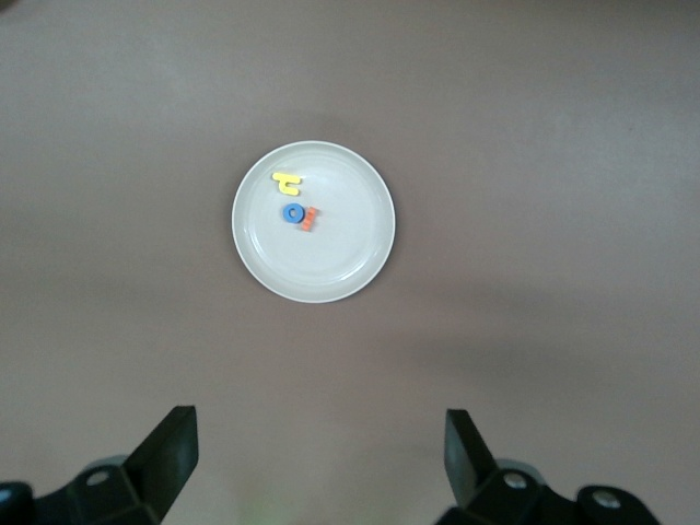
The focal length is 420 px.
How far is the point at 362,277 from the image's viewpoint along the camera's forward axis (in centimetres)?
53.9

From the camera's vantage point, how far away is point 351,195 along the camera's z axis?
52.7 centimetres

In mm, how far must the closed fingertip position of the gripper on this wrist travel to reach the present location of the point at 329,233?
388

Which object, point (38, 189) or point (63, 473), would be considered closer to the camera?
point (38, 189)

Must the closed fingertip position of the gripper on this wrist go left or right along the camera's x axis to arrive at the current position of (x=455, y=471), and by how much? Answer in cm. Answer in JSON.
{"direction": "right", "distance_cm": 4.3}

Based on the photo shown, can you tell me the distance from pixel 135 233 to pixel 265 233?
17.0cm

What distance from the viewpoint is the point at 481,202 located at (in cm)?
53.6

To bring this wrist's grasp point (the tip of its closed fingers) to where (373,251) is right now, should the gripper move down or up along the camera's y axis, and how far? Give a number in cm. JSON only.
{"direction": "up", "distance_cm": 7.6}

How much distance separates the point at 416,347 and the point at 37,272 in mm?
514

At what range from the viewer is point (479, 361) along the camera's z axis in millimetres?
581

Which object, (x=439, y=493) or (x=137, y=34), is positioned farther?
(x=439, y=493)

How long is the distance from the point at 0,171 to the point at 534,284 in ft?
2.292

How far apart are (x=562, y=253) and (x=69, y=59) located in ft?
2.149

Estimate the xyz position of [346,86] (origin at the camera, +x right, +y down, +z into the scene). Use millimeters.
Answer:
(-8, -213, 506)

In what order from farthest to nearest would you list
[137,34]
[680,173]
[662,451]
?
[662,451] > [680,173] > [137,34]

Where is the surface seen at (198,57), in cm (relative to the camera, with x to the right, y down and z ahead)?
(-18.3, -24.6, 49.9)

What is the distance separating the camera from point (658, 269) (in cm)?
55.5

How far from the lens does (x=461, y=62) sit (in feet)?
1.643

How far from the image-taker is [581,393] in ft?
1.938

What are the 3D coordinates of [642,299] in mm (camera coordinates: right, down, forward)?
(389, 47, 563)

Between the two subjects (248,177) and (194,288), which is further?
(194,288)

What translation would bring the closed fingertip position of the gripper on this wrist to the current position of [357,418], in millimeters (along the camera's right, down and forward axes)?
(17, 159, 435)

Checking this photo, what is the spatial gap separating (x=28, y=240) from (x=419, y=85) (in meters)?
0.535

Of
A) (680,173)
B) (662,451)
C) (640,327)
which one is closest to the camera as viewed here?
(680,173)

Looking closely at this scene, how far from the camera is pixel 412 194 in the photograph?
534mm

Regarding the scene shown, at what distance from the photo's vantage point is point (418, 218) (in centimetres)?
54.0

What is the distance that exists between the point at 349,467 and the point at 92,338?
405mm
